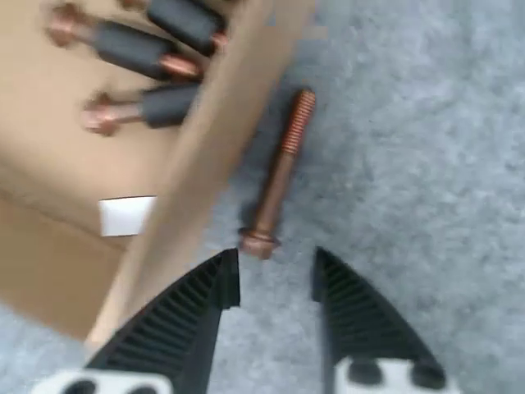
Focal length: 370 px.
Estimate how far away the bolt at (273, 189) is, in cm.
15.9
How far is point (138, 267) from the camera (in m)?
0.114
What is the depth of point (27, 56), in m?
0.186
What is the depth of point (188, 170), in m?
0.112
